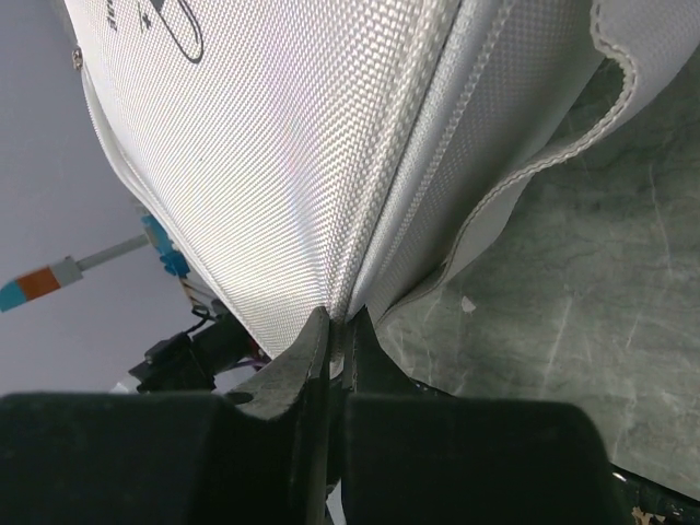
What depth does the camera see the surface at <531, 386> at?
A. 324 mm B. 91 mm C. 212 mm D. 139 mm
C
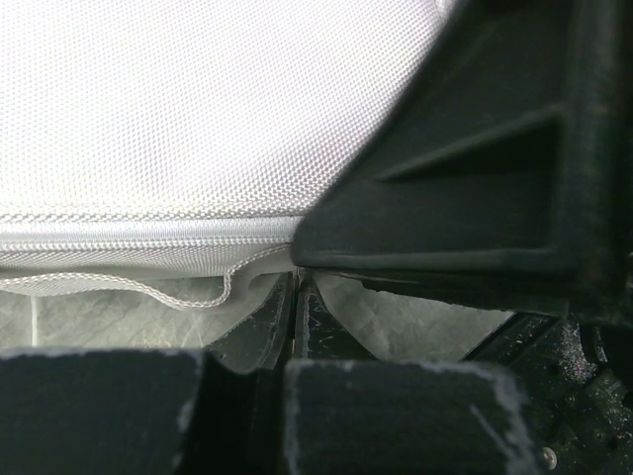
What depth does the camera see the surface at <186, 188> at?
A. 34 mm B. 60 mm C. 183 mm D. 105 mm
D
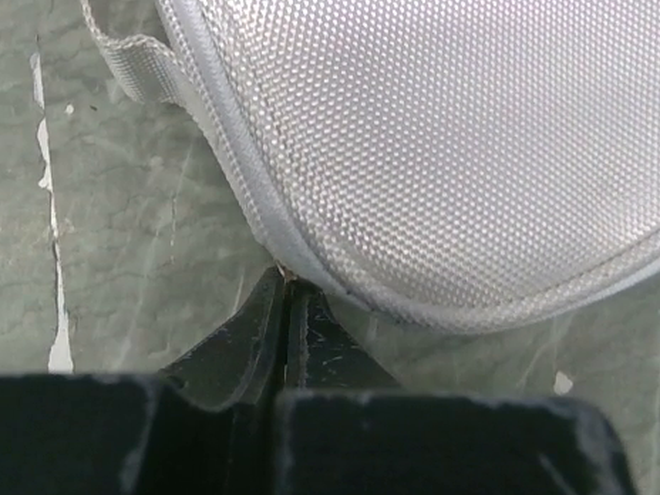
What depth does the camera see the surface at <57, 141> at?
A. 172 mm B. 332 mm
A
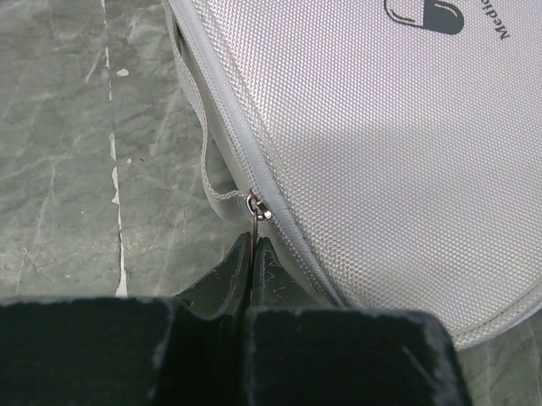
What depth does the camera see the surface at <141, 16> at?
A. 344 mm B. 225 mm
B
